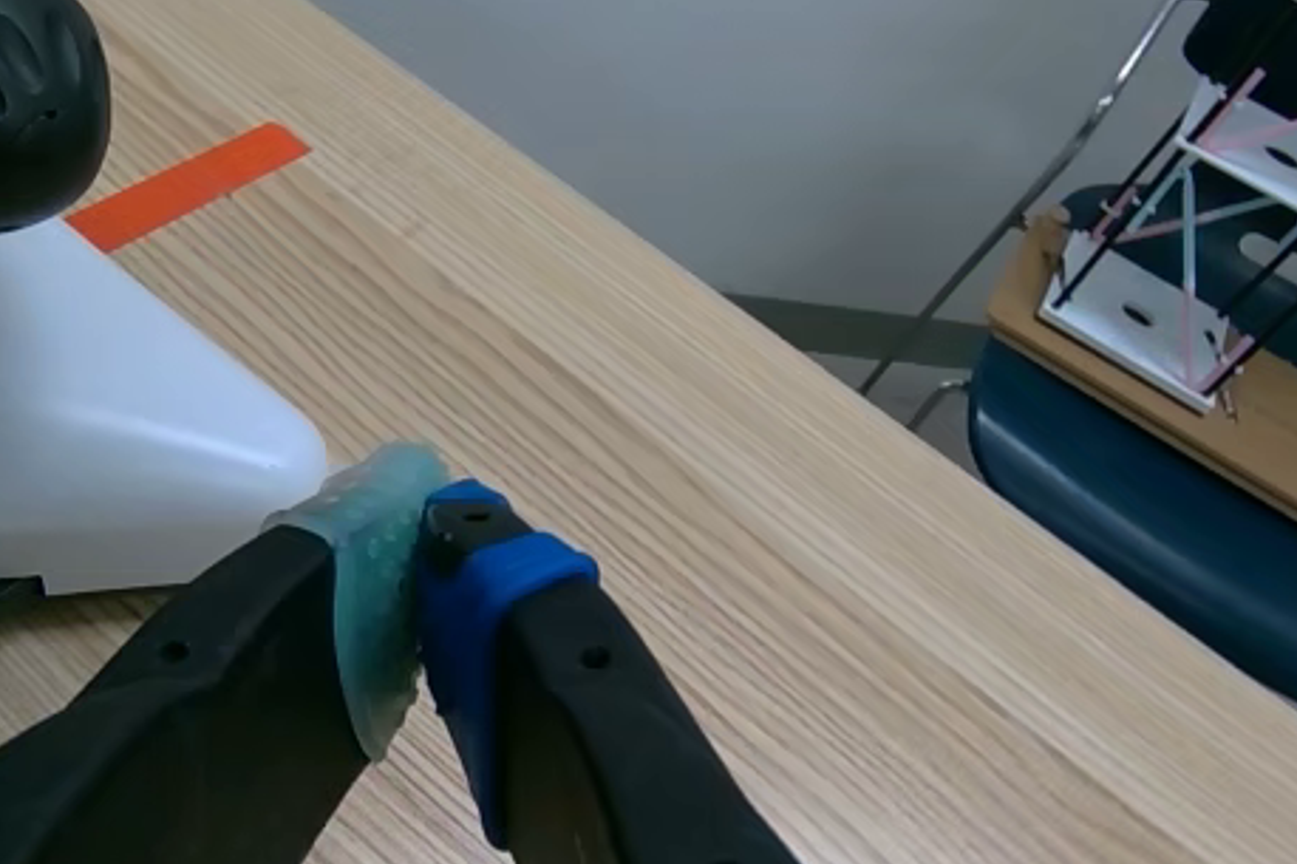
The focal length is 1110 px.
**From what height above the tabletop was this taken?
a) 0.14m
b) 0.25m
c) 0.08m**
b)

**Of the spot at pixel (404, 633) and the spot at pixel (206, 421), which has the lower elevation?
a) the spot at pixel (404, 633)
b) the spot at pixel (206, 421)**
b)

